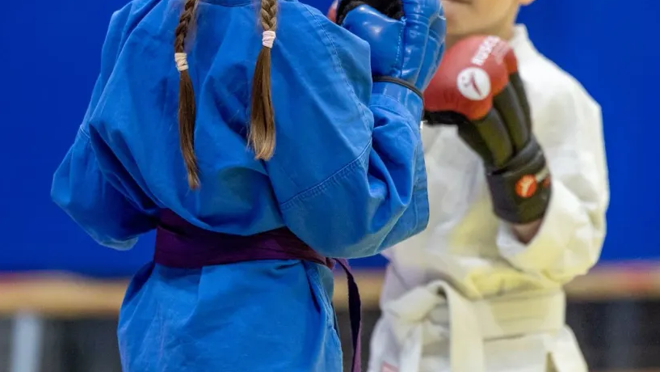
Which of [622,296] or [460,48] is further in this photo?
[622,296]

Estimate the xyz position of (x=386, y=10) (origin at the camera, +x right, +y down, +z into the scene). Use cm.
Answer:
(7, -21, 395)

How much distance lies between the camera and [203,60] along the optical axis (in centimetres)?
354

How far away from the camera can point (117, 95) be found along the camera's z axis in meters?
3.58

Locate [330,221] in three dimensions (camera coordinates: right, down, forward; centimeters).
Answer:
(0, 4, 346)

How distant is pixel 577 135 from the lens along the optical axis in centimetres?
520

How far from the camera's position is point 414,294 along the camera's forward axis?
5129mm

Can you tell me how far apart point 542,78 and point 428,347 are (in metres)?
0.49

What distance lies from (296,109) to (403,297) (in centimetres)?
178

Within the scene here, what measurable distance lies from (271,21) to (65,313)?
7849 millimetres

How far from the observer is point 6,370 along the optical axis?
38.1ft

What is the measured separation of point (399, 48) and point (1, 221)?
7.49 m

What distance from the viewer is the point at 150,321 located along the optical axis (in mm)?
3593

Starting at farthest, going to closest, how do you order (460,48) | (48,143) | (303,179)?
(48,143), (460,48), (303,179)

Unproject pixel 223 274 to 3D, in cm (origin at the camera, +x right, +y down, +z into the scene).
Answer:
(-11, 10, 353)

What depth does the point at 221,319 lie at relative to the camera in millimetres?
3505

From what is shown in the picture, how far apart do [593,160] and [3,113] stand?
610 centimetres

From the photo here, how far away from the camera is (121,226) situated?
12.3ft

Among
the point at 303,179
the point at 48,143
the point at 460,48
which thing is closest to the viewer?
the point at 303,179

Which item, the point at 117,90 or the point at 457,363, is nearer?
the point at 117,90

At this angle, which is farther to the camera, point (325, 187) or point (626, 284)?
point (626, 284)

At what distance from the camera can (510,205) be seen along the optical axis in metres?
4.82

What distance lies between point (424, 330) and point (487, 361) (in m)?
0.12
